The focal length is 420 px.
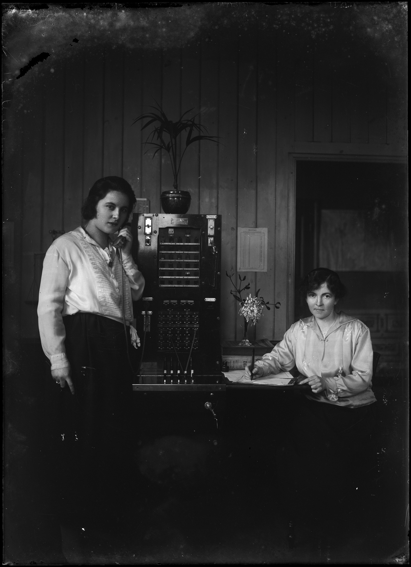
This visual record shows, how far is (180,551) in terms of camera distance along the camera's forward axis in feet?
6.85

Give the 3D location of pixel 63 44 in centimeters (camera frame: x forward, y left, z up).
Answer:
(227, 77, 129)

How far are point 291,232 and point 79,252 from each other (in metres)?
1.62

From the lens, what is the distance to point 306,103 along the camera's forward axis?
2824 mm

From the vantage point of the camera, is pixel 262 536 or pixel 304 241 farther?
pixel 304 241

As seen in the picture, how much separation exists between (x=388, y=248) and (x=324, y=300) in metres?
0.51

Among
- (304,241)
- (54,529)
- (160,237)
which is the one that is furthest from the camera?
(304,241)

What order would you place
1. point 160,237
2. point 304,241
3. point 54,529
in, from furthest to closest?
1. point 304,241
2. point 160,237
3. point 54,529

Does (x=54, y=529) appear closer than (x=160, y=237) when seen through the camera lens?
Yes

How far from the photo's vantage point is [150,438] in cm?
228

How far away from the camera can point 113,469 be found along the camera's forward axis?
221 cm

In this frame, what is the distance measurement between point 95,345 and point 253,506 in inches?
46.5

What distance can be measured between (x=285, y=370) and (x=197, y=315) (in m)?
0.65

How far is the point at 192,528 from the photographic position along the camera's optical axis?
2.12 metres

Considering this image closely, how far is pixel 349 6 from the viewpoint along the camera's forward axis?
7.42 feet

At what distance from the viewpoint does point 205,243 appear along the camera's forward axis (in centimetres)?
269

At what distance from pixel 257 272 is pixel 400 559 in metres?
1.91

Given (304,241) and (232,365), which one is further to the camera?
(304,241)

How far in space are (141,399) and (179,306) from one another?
0.73 metres

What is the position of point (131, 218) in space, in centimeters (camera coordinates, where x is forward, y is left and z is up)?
(276, 48, 43)

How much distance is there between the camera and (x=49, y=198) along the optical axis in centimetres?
278

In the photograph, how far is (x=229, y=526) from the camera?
2135mm

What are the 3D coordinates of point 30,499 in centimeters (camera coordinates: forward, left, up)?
(214, 89, -110)
